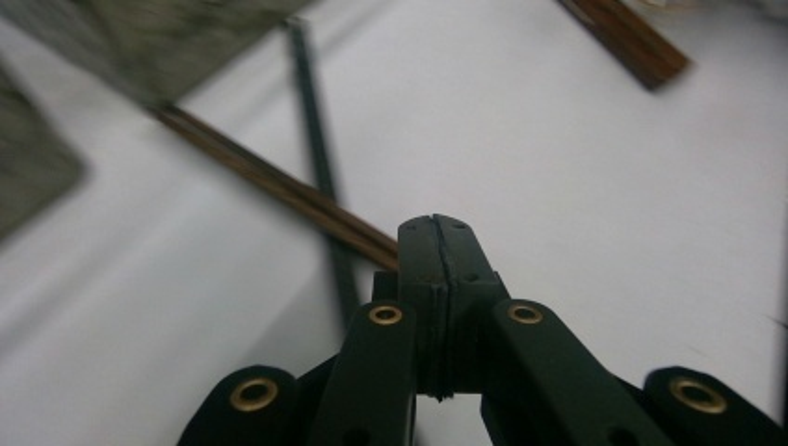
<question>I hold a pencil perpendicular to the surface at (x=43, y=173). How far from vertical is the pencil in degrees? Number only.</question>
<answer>85</answer>
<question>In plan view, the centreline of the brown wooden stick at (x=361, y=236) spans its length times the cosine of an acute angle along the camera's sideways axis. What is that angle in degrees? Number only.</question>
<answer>31</answer>
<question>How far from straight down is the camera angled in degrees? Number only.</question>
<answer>28</answer>
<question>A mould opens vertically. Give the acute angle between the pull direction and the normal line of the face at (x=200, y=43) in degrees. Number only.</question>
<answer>89</answer>
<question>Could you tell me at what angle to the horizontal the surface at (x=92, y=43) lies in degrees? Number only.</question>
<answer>89</answer>
